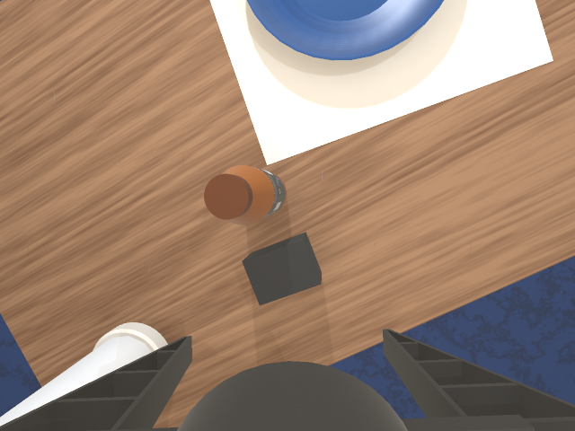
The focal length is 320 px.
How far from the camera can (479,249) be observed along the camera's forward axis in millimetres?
329

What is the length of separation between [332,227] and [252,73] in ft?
0.601

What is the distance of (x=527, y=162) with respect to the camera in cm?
31.7

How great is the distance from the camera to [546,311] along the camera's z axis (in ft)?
3.779

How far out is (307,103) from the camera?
1.102ft

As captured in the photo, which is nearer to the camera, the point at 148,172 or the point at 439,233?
the point at 439,233

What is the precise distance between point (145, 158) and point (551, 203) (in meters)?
0.424

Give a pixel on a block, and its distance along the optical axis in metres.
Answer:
(283, 268), 0.309 metres

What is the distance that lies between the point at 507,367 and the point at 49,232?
1.451 metres

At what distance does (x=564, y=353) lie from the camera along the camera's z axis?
3.796ft

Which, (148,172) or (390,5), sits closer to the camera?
(390,5)

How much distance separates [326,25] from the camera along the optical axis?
0.321 m

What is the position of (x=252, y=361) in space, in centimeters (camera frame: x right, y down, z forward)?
(-3.9, 16.6, 36.8)

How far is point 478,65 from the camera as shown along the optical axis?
1.032ft

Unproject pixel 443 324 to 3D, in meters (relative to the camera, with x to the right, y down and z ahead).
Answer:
(0.576, 0.404, 1.197)

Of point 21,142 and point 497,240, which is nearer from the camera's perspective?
point 497,240

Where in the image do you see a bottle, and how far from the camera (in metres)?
(240, 196), 0.211 metres

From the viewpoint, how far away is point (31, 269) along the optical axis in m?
0.390

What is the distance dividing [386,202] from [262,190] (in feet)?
0.508
